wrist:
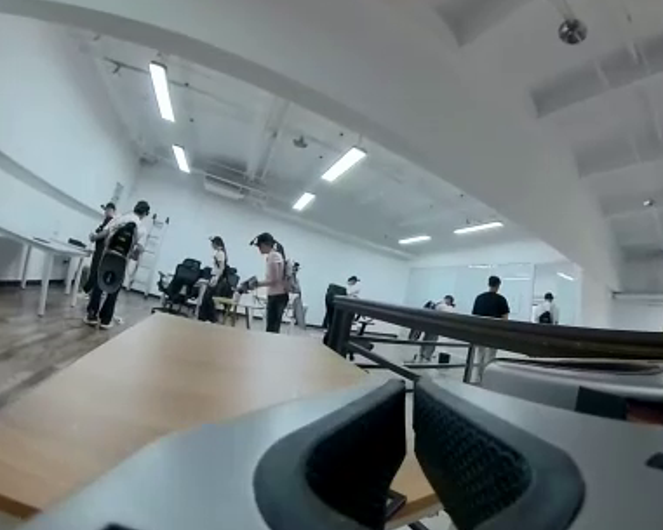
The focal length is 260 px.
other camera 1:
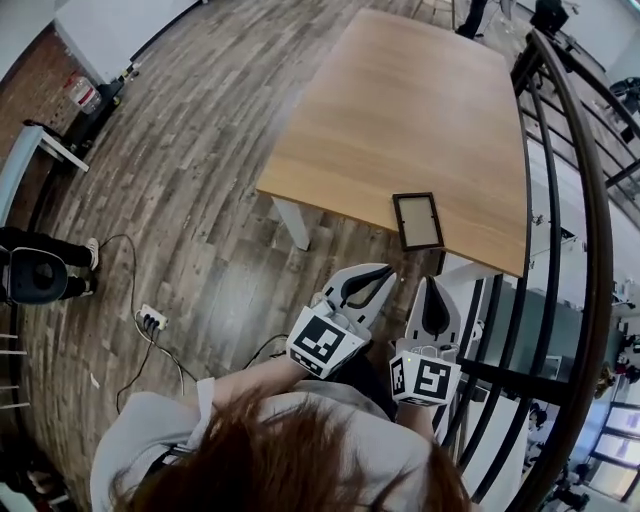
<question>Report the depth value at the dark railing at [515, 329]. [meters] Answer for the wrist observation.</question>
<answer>It's about 0.52 metres away.</answer>
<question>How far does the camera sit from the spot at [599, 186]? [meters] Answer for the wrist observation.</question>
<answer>The spot at [599, 186] sits about 3.15 metres away.</answer>
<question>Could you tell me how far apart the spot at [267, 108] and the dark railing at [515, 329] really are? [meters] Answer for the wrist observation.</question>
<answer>Just about 4.55 metres.</answer>
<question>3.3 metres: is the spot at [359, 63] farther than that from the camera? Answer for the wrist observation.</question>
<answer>No.</answer>
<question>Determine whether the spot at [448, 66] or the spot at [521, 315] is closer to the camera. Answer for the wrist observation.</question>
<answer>The spot at [448, 66], it seems.</answer>
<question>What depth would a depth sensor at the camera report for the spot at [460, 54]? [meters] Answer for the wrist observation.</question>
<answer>2.00 metres or so.</answer>
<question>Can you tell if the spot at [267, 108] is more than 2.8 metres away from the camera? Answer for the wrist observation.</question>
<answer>Yes.</answer>
